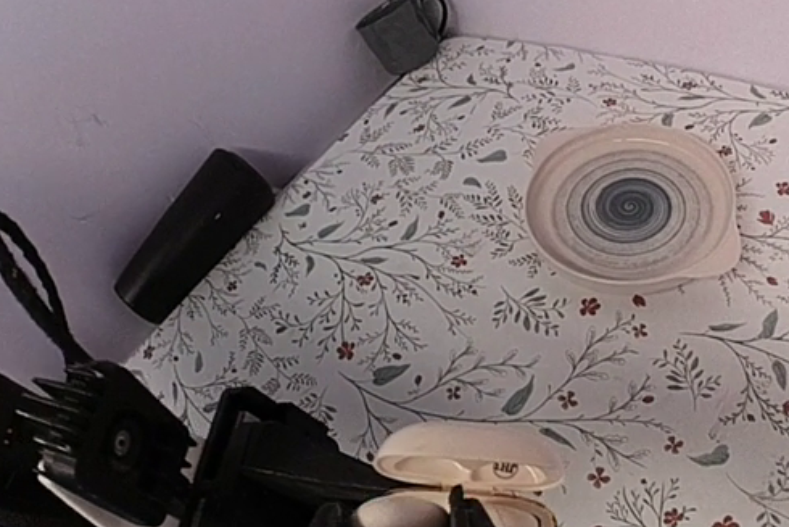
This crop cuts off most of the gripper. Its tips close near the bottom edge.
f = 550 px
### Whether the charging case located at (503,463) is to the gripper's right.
yes

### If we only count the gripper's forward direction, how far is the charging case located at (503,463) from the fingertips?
3.5 centimeters

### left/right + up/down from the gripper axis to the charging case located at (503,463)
2.8 centimeters right and 2.3 centimeters down

